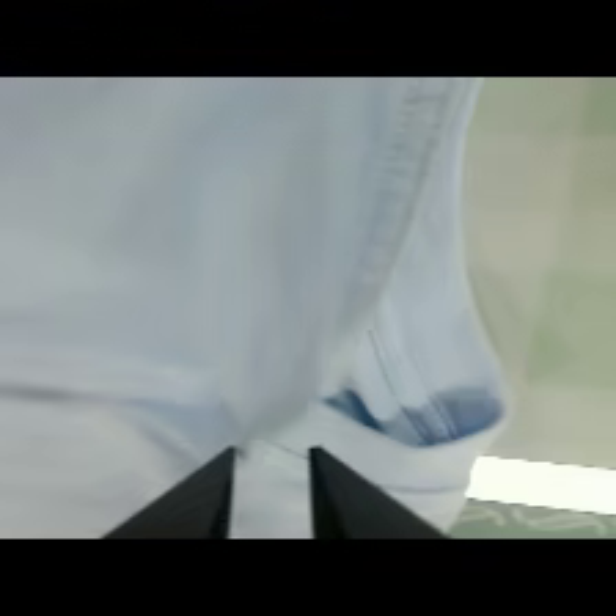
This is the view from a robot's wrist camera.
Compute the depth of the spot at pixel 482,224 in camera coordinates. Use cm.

19.3 centimeters.

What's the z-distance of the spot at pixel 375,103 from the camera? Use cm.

18.3 centimeters.

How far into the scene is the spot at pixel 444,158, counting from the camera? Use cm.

18.4 centimeters.

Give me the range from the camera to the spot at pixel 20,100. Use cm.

19.7 centimeters.

